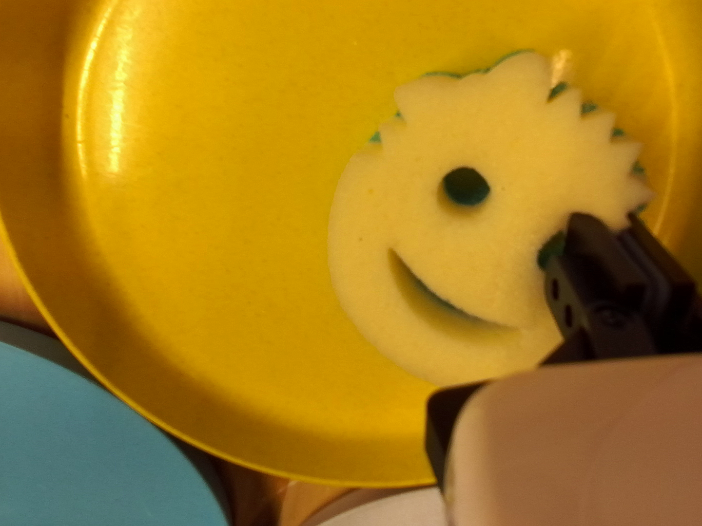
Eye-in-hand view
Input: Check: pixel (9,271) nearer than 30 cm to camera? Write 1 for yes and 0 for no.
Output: 1
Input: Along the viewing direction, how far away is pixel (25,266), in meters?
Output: about 0.190 m
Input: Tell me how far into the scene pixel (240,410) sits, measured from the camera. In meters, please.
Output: about 0.233 m
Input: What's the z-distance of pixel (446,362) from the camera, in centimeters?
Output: about 16.8 cm
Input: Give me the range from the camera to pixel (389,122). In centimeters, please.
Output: about 15.6 cm
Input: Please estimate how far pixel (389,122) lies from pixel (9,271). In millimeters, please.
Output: about 169 mm
